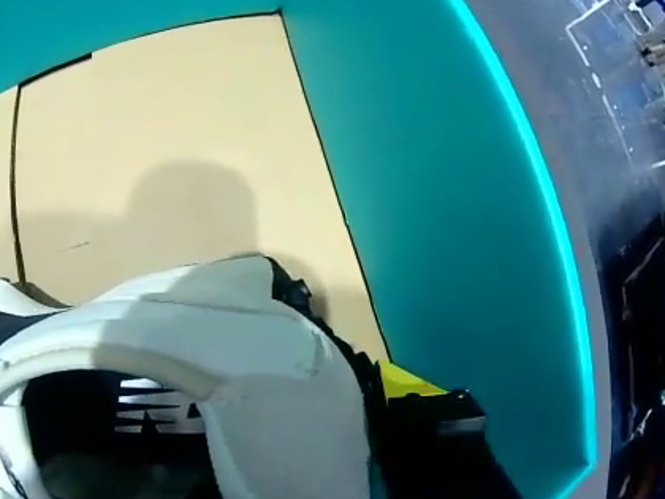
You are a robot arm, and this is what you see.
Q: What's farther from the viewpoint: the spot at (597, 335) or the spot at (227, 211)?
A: Looks like the spot at (597, 335).
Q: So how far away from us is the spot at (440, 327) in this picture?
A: It's 13.8 cm away.
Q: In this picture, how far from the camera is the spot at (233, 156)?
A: 18.8 cm, roughly.
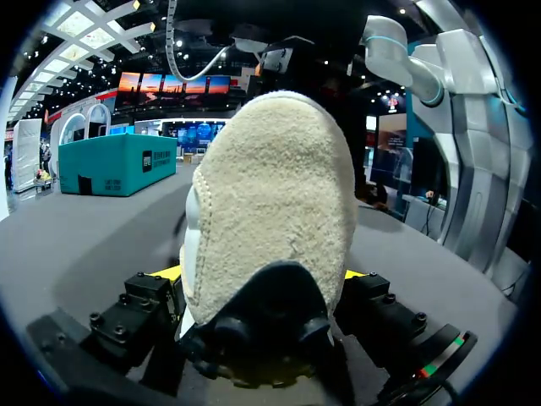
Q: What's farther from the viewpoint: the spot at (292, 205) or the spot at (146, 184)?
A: Looks like the spot at (146, 184).
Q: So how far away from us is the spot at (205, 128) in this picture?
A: It's 517.9 cm away.
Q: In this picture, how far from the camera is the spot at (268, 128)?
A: 5.5 cm, roughly.
